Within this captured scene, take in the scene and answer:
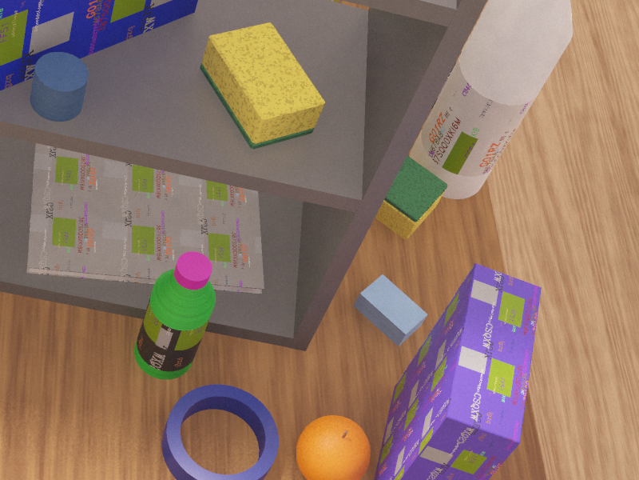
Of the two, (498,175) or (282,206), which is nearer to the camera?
(282,206)

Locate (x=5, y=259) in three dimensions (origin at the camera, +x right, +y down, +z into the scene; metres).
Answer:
(-0.286, 0.018, 1.165)

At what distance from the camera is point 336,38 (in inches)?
44.89

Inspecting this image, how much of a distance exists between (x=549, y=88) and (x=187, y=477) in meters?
2.063

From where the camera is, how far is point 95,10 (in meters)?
1.003

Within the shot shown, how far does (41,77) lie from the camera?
3.181ft

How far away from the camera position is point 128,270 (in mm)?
1183

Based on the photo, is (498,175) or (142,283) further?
(498,175)

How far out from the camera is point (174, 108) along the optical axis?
1.038 metres

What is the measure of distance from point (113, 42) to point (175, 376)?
30.7 centimetres

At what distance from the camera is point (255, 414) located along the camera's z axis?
1134 mm

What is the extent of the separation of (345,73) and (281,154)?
0.396 feet

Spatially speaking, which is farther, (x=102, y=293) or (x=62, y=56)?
(x=102, y=293)

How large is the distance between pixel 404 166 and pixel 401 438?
0.347m

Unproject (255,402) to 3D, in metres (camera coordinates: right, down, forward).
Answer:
(-0.058, 0.145, 1.141)

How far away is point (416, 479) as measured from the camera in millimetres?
1039

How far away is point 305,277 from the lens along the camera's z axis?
1206 mm
